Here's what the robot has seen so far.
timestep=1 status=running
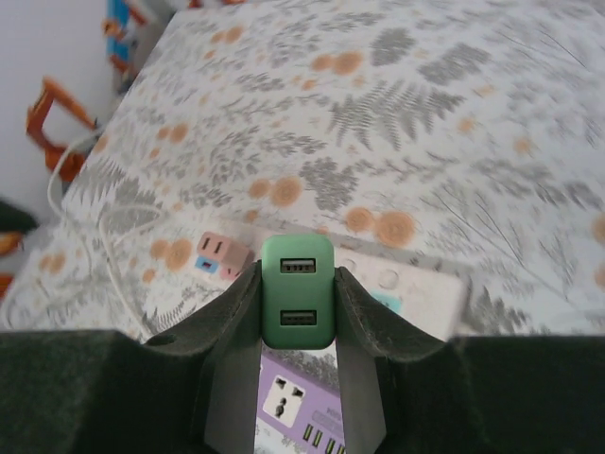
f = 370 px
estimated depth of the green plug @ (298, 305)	12.7 centimetres
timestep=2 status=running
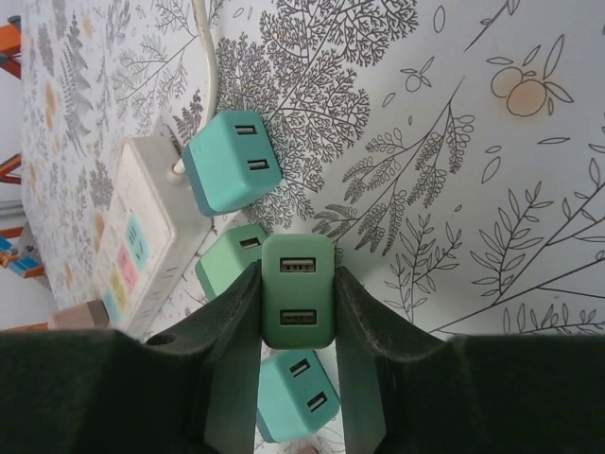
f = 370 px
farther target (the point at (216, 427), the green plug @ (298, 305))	the green plug @ (298, 305)
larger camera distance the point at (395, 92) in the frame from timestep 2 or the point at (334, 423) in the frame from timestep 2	the point at (334, 423) in the frame from timestep 2
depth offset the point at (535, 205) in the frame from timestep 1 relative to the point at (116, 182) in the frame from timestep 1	-31.9 centimetres
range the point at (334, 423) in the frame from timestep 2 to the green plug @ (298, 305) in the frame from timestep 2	10.5 centimetres
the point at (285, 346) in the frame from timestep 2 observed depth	12.8 centimetres
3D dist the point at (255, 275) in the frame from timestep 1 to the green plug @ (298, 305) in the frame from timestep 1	1.8 centimetres
